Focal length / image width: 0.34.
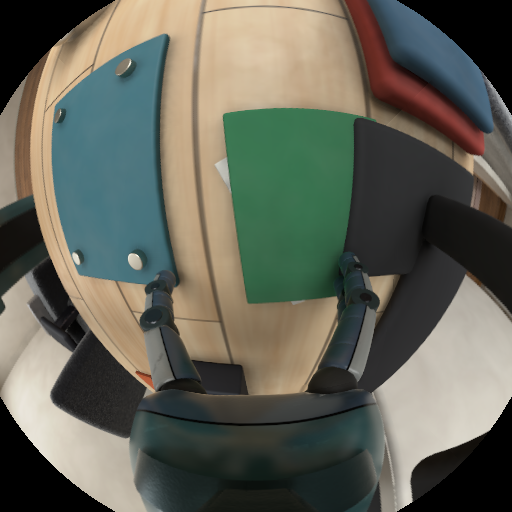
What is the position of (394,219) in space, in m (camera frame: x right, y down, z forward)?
(0.101, -0.026, 0.098)

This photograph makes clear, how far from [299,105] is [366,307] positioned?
120mm

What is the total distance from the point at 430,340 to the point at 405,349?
0.596 meters

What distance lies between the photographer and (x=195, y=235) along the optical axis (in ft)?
0.412

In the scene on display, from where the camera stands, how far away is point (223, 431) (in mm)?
22

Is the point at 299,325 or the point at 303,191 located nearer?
the point at 303,191

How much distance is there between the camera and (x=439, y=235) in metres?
0.075

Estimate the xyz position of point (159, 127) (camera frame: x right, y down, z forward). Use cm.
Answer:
(-6.6, -8.8, 8.5)

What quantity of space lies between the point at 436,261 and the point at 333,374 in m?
0.175

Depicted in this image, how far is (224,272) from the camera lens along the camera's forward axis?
5.51 inches

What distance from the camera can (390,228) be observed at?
0.333ft

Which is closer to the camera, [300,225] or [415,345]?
[300,225]

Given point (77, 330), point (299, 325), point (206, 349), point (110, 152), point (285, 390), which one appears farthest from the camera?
point (77, 330)

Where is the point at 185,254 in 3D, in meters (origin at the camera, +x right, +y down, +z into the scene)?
(-0.057, -0.001, 0.133)

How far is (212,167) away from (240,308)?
12.1 centimetres

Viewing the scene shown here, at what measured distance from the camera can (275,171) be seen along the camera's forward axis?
3.70 inches

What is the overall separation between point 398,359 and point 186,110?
427 millimetres

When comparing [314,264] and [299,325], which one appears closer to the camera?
[314,264]

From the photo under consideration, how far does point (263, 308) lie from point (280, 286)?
38 mm

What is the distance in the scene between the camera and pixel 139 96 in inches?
2.59

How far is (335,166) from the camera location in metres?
0.090

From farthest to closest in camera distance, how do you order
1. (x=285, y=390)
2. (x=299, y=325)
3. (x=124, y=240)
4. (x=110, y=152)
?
(x=285, y=390) → (x=299, y=325) → (x=124, y=240) → (x=110, y=152)

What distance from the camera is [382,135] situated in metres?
0.072
